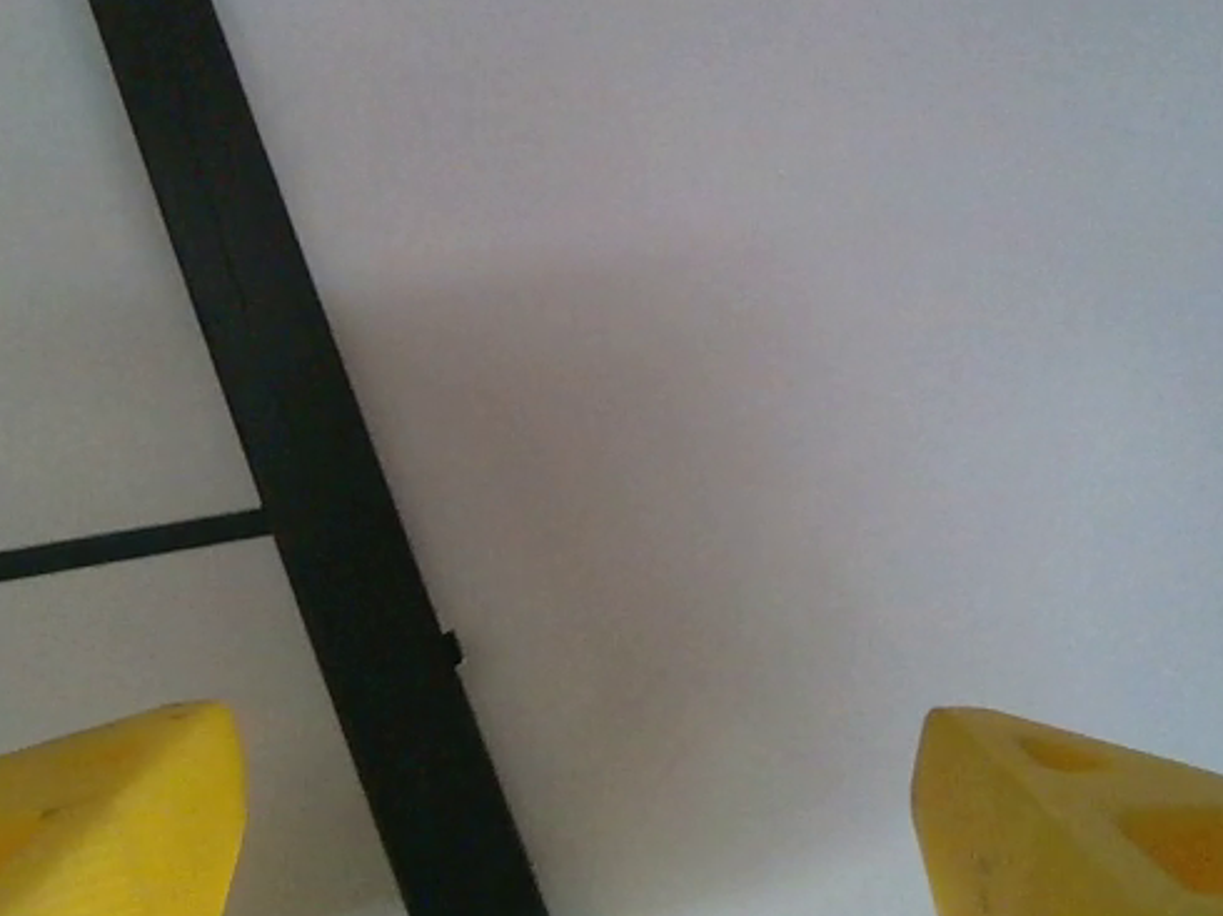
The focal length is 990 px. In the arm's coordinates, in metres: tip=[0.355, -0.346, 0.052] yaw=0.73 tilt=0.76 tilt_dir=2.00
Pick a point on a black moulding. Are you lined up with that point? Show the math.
Black moulding: at (308, 465)
Spot straight below the gripper: (493, 726)
Gap right in the picture ≈ -0.026 m
Gap up in the picture ≈ 0.034 m
Picture right, in the arm's axes = (cos(yaw), sin(yaw)) = (cos(0.73), sin(0.73)) = (0.745, 0.667)
Picture up, in the arm's axes = (-sin(yaw), cos(yaw)) = (-0.667, 0.745)
Move = gap right · picture right + gap up · picture up = -0.026 · (0.745, 0.667) + 0.034 · (-0.667, 0.745) = (-0.042, 0.008) m
Goal = tip + move = (0.355, -0.346) + (-0.042, 0.008) = (0.313, -0.338) m
Distance to move = √((-0.042)² + 0.008²) = 0.043 m
Lined up (within 0.02 m)? 0.043 ≥ 0.02, so no
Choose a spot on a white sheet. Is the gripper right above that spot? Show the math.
White sheet: at (844, 290)
Spot straight below the gripper: (493, 726)
Gap right in the picture ≈ 0.056 m
Gap up in the picture ≈ 0.067 m
Picture right, in the arm's axes = (cos(yaw), sin(yaw)) = (cos(0.73), sin(0.73)) = (0.745, 0.667)
Picture up, in the arm's axes = (-sin(yaw), cos(yaw)) = (-0.667, 0.745)
Move = gap right · picture right + gap up · picture up = 0.056 · (0.745, 0.667) + 0.067 · (-0.667, 0.745) = (-0.003, 0.087) m
Goal = tip + move = (0.355, -0.346) + (-0.003, 0.087) = (0.352, -0.259) m
Distance to move = √((-0.003)² + 0.087²) = 0.087 m
Lined up (within 0.02 m)? 0.087 ≥ 0.02, so no
